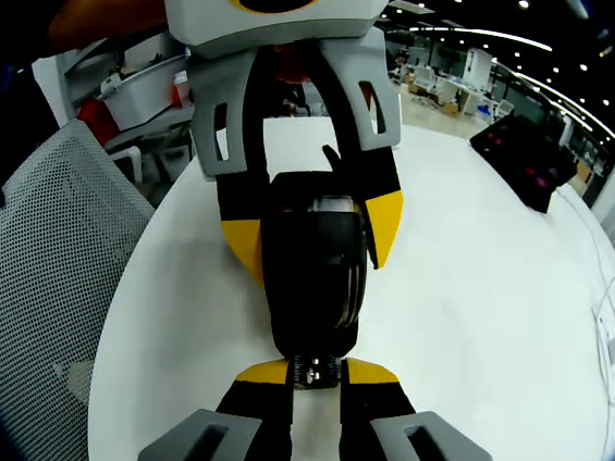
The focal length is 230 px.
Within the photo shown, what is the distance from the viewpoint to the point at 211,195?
0.252 m

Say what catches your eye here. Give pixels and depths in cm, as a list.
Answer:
- case [315,278]: 8.9 cm

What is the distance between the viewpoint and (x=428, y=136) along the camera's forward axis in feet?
1.274

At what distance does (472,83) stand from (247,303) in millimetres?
5077

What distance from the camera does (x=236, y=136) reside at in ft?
0.322

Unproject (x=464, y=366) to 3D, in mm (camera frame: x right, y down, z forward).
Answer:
(111, 96, 115)

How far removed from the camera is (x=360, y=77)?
3.29 inches

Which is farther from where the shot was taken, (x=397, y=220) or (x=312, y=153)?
(x=312, y=153)

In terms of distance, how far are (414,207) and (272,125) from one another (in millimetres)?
329

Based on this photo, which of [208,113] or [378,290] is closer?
[208,113]

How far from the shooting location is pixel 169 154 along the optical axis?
126.3cm

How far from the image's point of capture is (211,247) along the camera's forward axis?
195 millimetres

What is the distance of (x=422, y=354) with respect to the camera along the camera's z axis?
0.412 ft

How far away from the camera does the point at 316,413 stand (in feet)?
0.340

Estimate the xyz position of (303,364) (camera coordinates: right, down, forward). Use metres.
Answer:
(-0.003, 0.072, 0.109)

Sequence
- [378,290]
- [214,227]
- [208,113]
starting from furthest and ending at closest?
[214,227]
[378,290]
[208,113]

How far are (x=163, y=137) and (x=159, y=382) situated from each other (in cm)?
170.2

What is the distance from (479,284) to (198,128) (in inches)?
9.37
